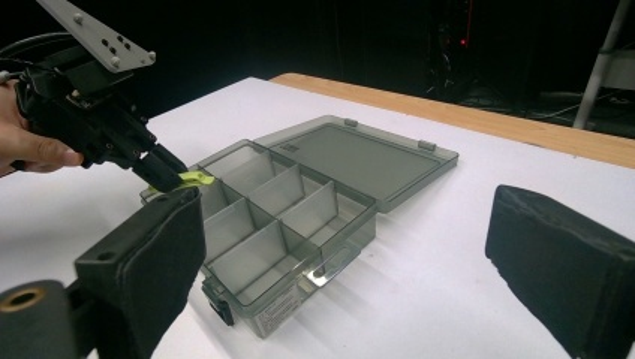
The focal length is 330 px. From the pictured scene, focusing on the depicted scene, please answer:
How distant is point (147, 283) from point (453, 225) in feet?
0.883

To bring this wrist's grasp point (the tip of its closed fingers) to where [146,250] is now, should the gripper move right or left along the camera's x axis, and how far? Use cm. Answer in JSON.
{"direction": "left", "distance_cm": 4.2}

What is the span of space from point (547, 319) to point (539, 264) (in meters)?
0.012

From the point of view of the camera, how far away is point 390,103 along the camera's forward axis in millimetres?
543

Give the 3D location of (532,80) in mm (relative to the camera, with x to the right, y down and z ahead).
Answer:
(1026, -475, 1539)

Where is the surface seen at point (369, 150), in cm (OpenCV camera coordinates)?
(6.4, -3.6, 40.2)

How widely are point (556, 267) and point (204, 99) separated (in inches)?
25.81

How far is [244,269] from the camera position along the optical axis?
252 mm

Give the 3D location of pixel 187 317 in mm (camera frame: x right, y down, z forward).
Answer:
(-98, 105, 246)

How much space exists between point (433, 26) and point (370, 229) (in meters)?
1.643

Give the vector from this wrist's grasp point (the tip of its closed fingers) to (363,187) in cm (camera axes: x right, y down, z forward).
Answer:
(3.9, 0.2, 23.0)

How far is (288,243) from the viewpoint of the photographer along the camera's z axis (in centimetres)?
26.9

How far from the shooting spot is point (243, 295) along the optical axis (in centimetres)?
25.3

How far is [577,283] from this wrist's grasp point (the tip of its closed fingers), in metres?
0.066

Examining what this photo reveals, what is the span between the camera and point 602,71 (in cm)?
128.3

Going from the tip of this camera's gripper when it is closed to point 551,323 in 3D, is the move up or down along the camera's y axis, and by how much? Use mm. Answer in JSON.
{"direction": "down", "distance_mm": 25}

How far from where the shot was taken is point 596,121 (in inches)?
60.67

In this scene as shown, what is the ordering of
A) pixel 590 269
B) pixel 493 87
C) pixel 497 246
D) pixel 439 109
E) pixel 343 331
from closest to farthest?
pixel 590 269, pixel 497 246, pixel 343 331, pixel 439 109, pixel 493 87

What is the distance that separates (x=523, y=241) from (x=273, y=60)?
137.9 centimetres

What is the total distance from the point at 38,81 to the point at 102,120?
0.048 m

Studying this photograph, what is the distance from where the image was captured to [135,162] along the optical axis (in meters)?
0.283

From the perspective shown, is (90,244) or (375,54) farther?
(375,54)

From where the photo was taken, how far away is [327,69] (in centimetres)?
156.0

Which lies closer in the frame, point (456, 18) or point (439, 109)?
point (439, 109)

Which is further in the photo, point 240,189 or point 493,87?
point 493,87

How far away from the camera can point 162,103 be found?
1.053 metres

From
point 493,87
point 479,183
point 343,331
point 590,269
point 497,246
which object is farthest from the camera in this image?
point 493,87
